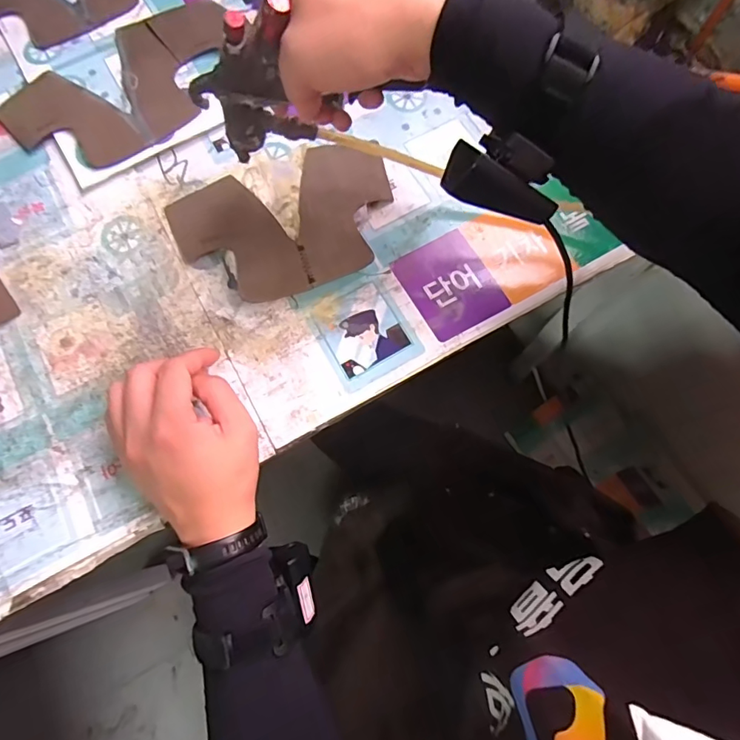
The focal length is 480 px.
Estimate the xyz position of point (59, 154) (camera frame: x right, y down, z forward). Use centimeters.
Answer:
(-29.3, -20.3, 45.7)

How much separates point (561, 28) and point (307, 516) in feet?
3.333

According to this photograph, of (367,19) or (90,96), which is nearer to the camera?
(367,19)

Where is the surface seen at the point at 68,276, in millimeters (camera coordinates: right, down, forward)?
(-264, -81, 424)

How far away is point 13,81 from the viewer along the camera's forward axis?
48.6 centimetres

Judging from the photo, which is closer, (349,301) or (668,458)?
(349,301)

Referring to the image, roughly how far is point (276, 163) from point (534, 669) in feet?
1.456

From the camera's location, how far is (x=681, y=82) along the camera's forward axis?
0.837 feet

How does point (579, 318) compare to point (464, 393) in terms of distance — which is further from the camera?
point (464, 393)

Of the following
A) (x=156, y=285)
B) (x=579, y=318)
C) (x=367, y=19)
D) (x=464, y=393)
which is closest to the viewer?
(x=367, y=19)

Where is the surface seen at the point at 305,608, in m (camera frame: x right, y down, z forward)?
(-0.052, 0.192, 0.389)

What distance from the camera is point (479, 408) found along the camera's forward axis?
1.156 m

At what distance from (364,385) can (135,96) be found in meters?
0.366

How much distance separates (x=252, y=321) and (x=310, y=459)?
750mm

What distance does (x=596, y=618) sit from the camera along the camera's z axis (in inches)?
11.65

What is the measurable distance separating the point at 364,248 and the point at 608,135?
19.4 centimetres

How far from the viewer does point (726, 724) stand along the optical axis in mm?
207

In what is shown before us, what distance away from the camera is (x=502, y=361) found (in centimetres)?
113.2

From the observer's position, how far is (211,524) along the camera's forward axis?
0.329 metres

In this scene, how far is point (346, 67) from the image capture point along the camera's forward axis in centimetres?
26.5

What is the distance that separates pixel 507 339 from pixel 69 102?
0.913m

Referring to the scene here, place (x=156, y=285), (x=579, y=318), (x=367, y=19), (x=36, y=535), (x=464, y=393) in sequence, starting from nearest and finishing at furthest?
(x=367, y=19) < (x=36, y=535) < (x=156, y=285) < (x=579, y=318) < (x=464, y=393)

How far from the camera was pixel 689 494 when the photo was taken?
80.1cm
